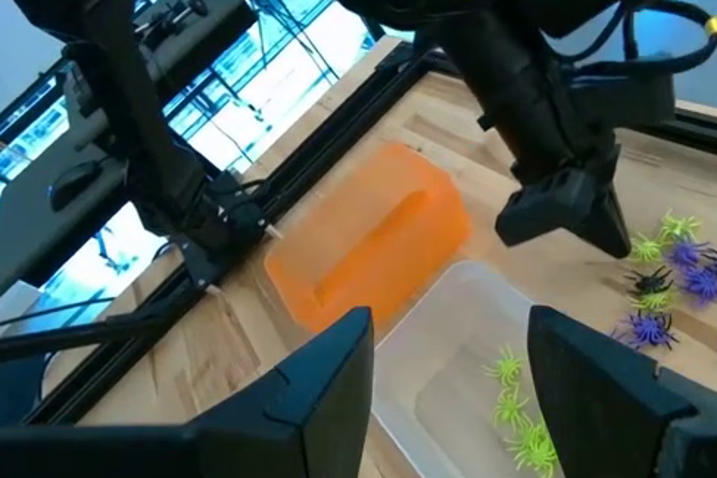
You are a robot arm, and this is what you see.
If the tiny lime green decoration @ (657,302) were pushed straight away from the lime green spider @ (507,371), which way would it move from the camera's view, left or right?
Right.

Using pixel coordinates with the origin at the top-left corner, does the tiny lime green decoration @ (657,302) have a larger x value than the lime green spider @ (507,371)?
Yes.

